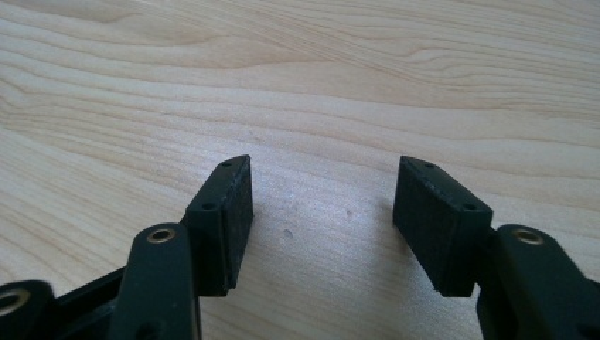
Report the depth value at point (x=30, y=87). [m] 0.14 m from the camera.
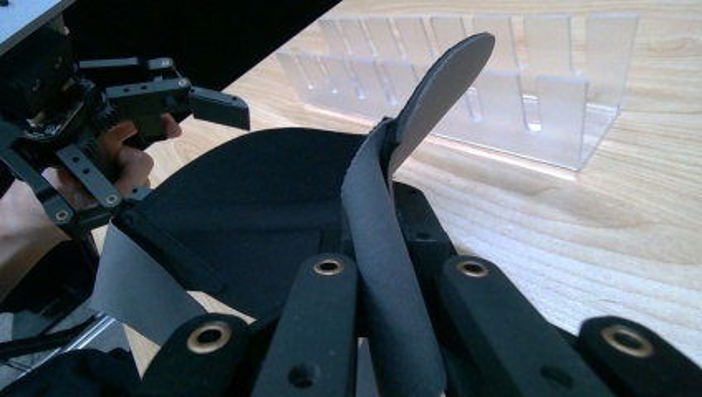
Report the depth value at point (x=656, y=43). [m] 0.27 m from the camera.
